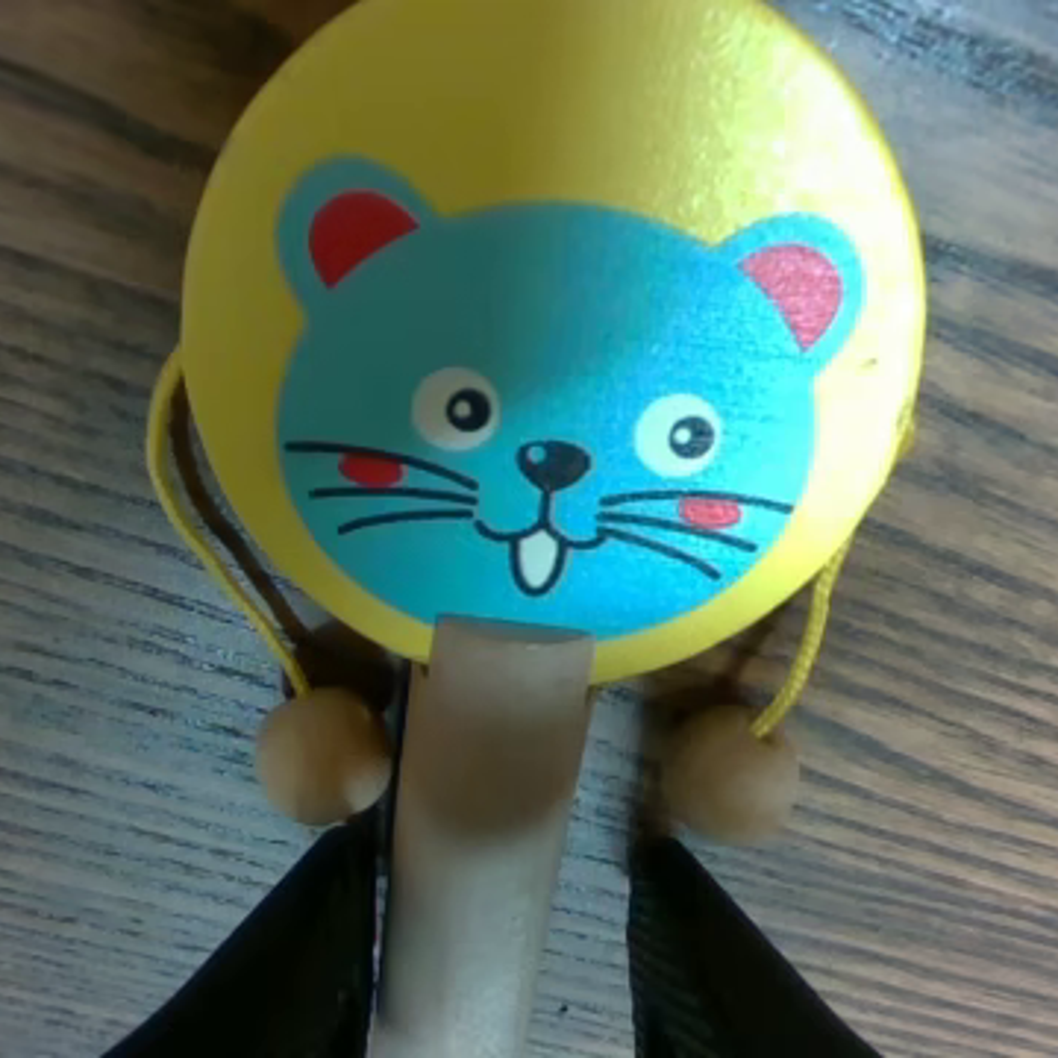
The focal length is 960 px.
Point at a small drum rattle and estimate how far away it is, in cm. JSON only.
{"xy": [545, 362], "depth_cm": 6.3}
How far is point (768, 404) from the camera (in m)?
0.064
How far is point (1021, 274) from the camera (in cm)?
7.0
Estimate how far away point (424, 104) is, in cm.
5.7
